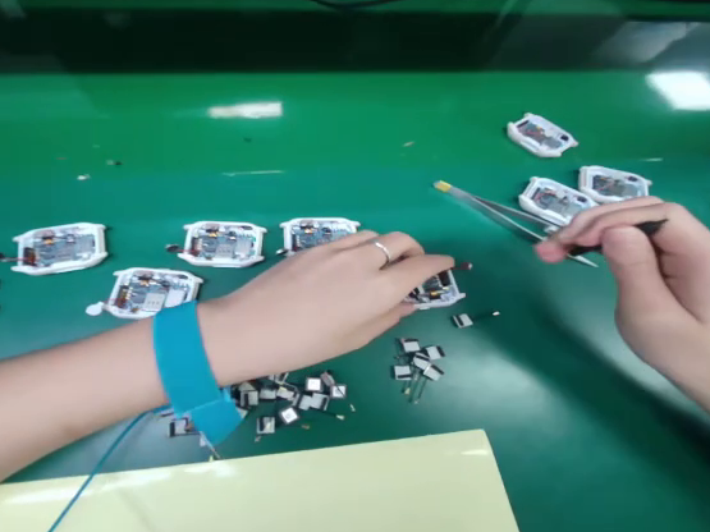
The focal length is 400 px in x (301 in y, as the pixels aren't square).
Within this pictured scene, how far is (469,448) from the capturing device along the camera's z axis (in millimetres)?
245

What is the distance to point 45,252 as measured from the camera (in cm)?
22.2

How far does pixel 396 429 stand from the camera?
24.2 centimetres

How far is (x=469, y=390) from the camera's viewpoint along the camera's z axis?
25.6 cm

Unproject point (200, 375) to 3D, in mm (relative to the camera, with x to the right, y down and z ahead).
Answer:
(-63, 57, 168)

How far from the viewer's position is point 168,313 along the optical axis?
17.8 cm

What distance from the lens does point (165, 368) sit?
163 mm

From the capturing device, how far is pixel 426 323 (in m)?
0.265

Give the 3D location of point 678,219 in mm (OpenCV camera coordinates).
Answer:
(134, -29, 185)

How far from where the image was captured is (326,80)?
636 mm

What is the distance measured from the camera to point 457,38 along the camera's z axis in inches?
23.54

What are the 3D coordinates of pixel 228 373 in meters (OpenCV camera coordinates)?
(-0.053, 0.057, 0.174)
